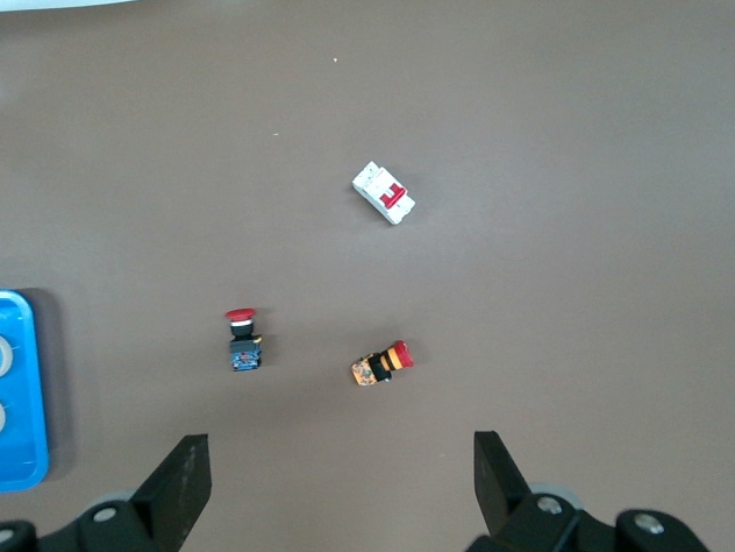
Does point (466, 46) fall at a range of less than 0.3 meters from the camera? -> nope
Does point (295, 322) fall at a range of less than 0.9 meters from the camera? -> yep
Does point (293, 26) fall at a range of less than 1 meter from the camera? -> yep
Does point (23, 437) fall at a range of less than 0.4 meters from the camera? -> nope
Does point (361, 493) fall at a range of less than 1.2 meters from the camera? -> yep
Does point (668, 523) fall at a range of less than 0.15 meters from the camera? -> yep
